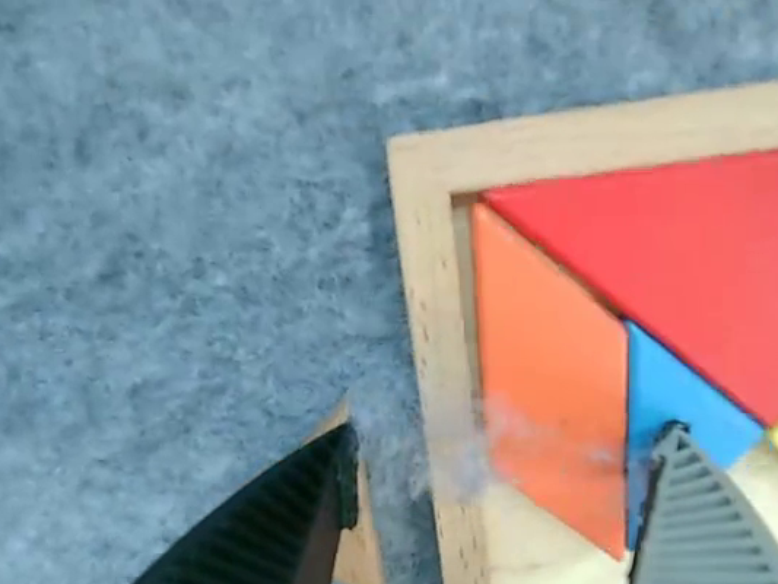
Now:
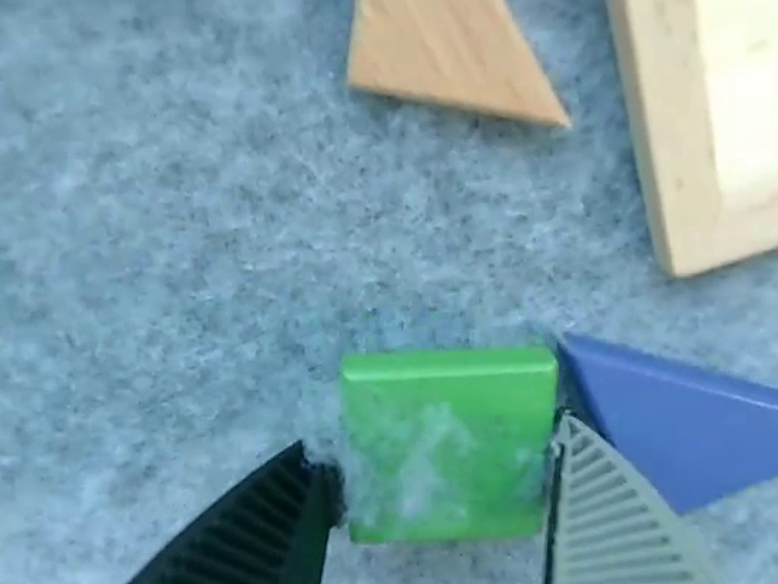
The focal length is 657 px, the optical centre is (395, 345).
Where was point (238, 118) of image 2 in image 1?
[159, 532]
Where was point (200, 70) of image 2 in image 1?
[138, 500]
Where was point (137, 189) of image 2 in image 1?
[72, 558]
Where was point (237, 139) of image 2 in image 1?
[155, 543]
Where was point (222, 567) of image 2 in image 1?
on the gripper
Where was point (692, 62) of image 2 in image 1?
out of view
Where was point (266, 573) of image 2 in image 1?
on the gripper
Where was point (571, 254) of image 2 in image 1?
out of view
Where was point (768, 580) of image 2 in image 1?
out of view
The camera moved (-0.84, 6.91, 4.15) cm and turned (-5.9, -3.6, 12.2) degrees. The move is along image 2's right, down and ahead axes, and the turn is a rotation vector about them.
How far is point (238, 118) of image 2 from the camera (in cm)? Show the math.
Match in image 1: (159, 532)
Lens distortion: small
Corrected for the turn = (159, 532) rotated by (5.9, 3.6, -12.2) degrees = (245, 497)
Disparity in y = 497 − 118 = 379 px
Pixels from centre = 497 − 345 = 152 px
Depth = (focal length × move down − pixels from centre × move ahead) / disparity = (657 × 6.91 − 152 × 4.15) / 379 = (4539.87 − 630.8) / 379 = 3909.07 / 379 = 10.3 cm
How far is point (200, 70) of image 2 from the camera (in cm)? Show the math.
Match in image 1: (138, 500)
Lens distortion: small
Corrected for the turn = (138, 500) rotated by (5.9, 3.6, -12.2) degrees = (219, 472)
Disparity in y = 472 − 70 = 402 px
Pixels from centre = 472 − 345 = 127 px
Depth = (focal length × move down − pixels from centre × move ahead) / disparity = (657 × 6.91 − 127 × 4.15) / 402 = (4539.87 − 527.05) / 402 = 4012.82 / 402 = 10.0 cm
